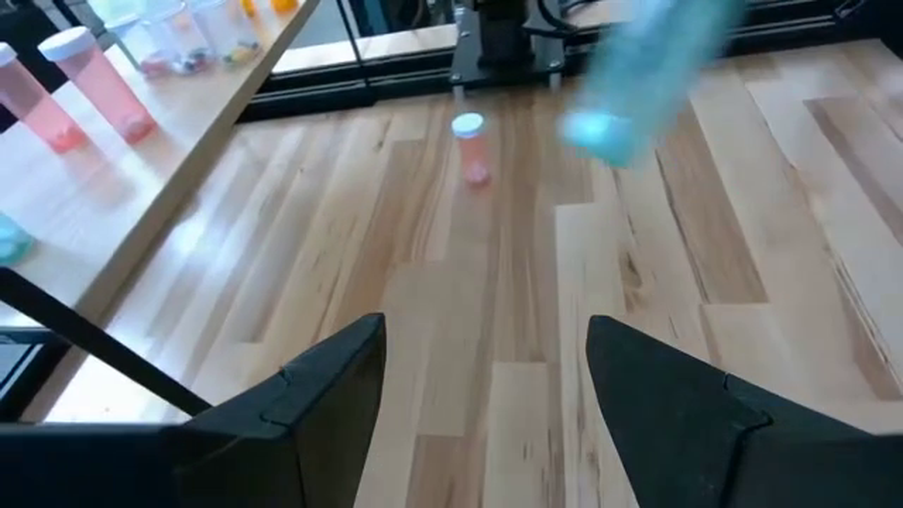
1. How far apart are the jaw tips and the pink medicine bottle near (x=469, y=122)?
Approximately 11.6 in.
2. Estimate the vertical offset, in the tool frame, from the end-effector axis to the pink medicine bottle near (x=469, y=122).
1.3 in up.
